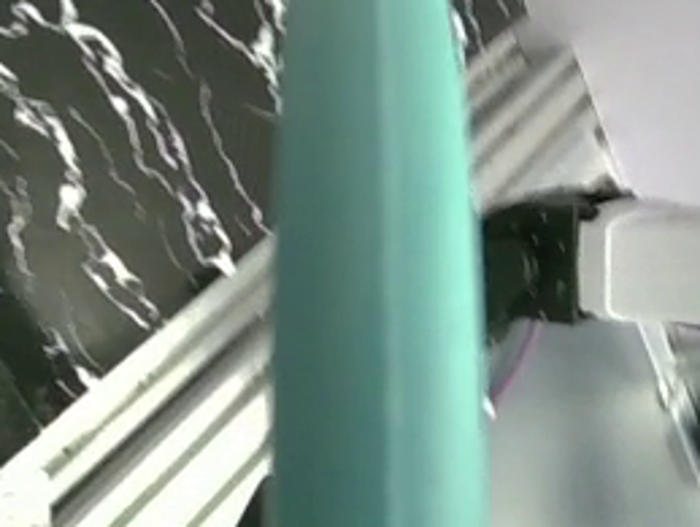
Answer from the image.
> Which is at a greater distance from the camera, the spot at pixel column 631, row 387 or the spot at pixel column 387, row 117?
1: the spot at pixel column 631, row 387
2: the spot at pixel column 387, row 117
1
> Estimate the distance that separates the spot at pixel column 104, row 206 and the spot at pixel column 374, row 9.
1: 457 millimeters
2: 78 millimeters
3: 253 millimeters
4: 140 millimeters
1
> The spot at pixel column 539, row 201 farther than the spot at pixel column 374, row 9 by?
1: 487 millimeters
2: 317 millimeters
1
> So how far away from us is the spot at pixel column 195, row 87 in this picture?
1: 185 millimeters
2: 322 millimeters
3: 979 millimeters
4: 562 millimeters
4
> The spot at pixel column 4, row 9 — depth?
1: 332 millimeters
2: 156 millimeters
3: 227 millimeters
4: 484 millimeters
4
> Range to the spot at pixel column 104, row 206?
1: 509 millimeters
2: 326 millimeters
1
> What's the length of the vector from the spot at pixel column 195, row 87 to the spot at pixel column 387, row 117?
1: 239 millimeters
2: 2324 millimeters
3: 1090 millimeters
4: 511 millimeters
4
> The spot at pixel column 539, row 201 to the spot at pixel column 4, row 9, how far?
1: 276 millimeters
2: 174 millimeters
3: 697 millimeters
4: 439 millimeters
1
